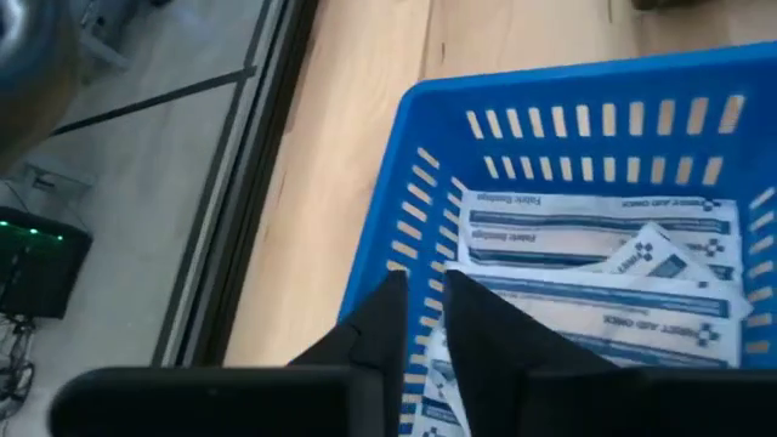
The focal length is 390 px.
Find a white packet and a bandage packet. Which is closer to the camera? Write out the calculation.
White packet: pixel (648, 321), depth ~ 11.7 cm
Bandage packet: pixel (549, 231), depth ~ 14.3 cm
Depths: 11.7 < 14.3
Answer: white packet
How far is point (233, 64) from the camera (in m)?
2.02
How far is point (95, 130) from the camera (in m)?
2.64
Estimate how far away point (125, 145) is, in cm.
233.2
